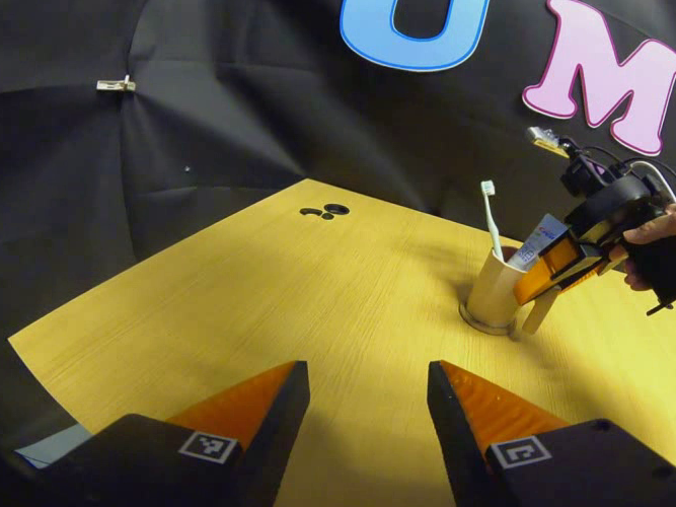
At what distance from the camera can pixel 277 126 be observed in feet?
2.273

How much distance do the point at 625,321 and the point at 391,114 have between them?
0.691 meters

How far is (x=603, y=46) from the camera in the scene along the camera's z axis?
0.343 meters

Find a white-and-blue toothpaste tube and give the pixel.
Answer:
(536, 244)

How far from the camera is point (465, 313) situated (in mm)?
414

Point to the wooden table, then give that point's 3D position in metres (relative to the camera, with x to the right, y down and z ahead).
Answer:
(275,296), at (-0.078, 0.061, 0.394)

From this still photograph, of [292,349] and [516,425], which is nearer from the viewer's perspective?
[516,425]

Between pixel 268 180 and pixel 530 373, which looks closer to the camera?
pixel 530 373

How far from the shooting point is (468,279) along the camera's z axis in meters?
0.511

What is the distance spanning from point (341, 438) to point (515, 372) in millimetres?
221

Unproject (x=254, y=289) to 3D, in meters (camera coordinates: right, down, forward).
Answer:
(-0.105, 0.053, 0.399)

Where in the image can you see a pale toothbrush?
[490,216]

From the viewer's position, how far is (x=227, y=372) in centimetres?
27.7

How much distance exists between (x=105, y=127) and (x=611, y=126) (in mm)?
1080

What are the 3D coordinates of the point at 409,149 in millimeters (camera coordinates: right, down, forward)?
(154, -255, 656)

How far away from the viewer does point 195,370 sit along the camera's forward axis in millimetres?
269

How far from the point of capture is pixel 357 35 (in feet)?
1.691

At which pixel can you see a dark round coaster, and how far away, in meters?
(475, 323), 0.396 meters

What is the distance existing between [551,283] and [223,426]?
0.348m

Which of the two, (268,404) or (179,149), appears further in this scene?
(179,149)

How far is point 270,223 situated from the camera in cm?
57.0
